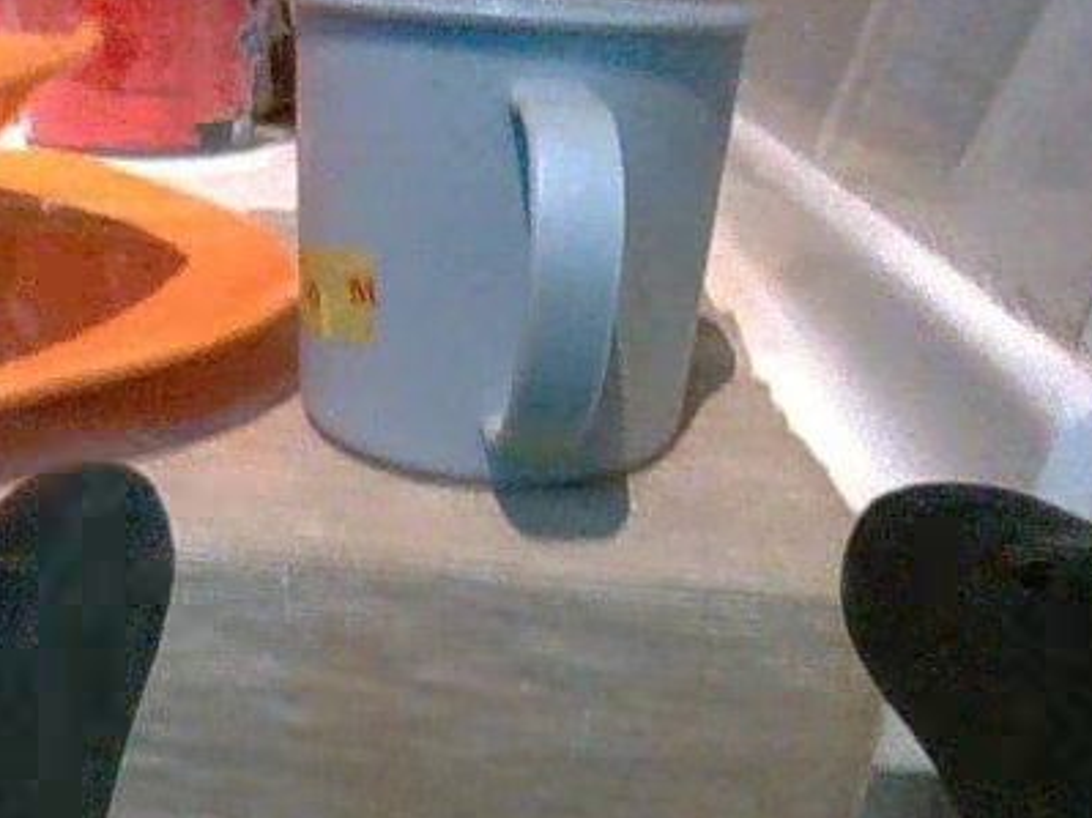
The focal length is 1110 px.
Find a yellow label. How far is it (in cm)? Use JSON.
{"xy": [338, 283], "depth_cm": 19.2}
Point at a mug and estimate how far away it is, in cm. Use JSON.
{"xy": [515, 151], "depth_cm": 16.6}
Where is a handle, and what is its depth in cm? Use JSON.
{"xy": [576, 179], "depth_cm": 14.9}
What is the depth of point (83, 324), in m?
0.244
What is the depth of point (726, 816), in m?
0.192
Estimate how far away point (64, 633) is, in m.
0.078
